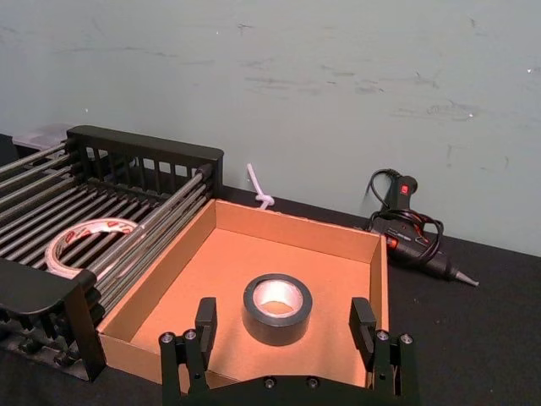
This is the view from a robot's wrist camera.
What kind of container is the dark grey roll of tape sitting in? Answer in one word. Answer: Box
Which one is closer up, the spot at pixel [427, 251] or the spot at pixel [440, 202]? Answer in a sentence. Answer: Pretty sure it's the spot at pixel [427, 251].
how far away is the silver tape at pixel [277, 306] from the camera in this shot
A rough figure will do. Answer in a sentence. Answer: It's 307 millimetres away.
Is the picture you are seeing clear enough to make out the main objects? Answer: Yes, the image is a little soft and grainy, but the main objects are clear enough to make out.
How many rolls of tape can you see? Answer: Two rolls
